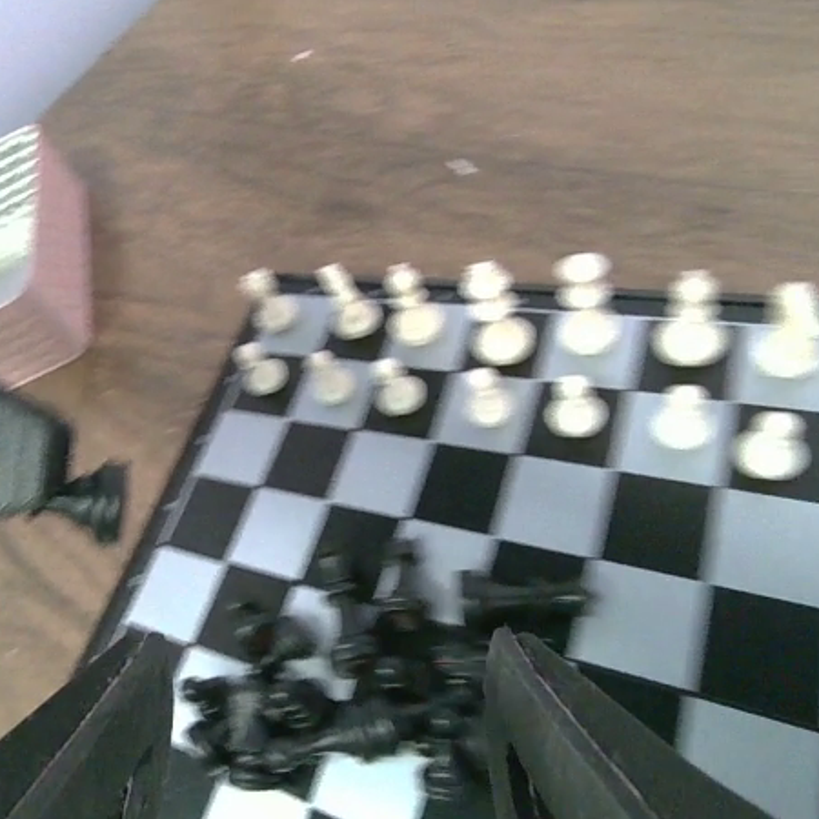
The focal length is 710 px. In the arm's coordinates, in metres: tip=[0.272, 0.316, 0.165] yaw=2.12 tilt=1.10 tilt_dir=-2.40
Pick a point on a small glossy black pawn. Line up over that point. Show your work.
Small glossy black pawn: pixel (90, 499)
Where the gripper would land: (492, 808)
Error right in the image ≈ -0.043 m
Error up in the image ≈ 0.033 m
Image right, in the arm's axes = (cos(yaw), sin(yaw)) = (cos(2.12), sin(2.12)) = (-0.522, 0.853)
Image up, in the arm's axes = (-sin(yaw), cos(yaw)) = (-0.853, -0.522)
Move = error right × image right + error up × image up = -0.043 × (-0.522, 0.853) + 0.033 × (-0.853, -0.522) = (-0.006, -0.054) m
Goal = tip + move = (0.272, 0.316) + (-0.006, -0.054) = (0.266, 0.262) m
Distance to move = √((-0.006)² + (-0.054)²) = 0.054 m
Lined up to begin with (within 0.02 m)? 0.054 ≥ 0.02, so no
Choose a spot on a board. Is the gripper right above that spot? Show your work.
Board: pixel (741, 630)
Where the gripper would land: (492, 808)
Error right in the image ≈ 0.074 m
Error up in the image ≈ 0.041 m
Image right, in the arm's axes = (cos(yaw), sin(yaw)) = (cos(2.12), sin(2.12)) = (-0.522, 0.853)
Image up, in the arm's axes = (-sin(yaw), cos(yaw)) = (-0.853, -0.522)
Move = error right × image right + error up × image up = 0.074 × (-0.522, 0.853) + 0.041 × (-0.853, -0.522) = (-0.074, 0.042) m
Goal = tip + move = (0.272, 0.316) + (-0.074, 0.042) = (0.198, 0.358) m
Distance to move = √((-0.074)² + 0.042²) = 0.085 m
Lined up (within 0.02 m)? 0.085 ≥ 0.02, so no
